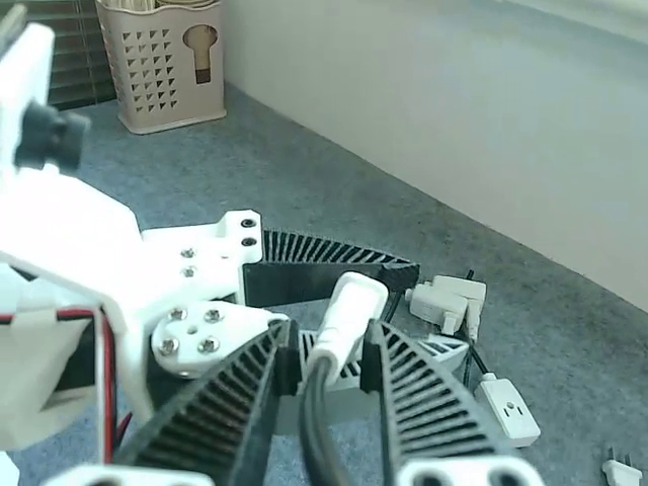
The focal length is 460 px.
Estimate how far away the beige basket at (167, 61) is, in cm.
62.0
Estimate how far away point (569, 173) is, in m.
0.494
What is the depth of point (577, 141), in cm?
47.6
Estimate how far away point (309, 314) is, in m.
0.388
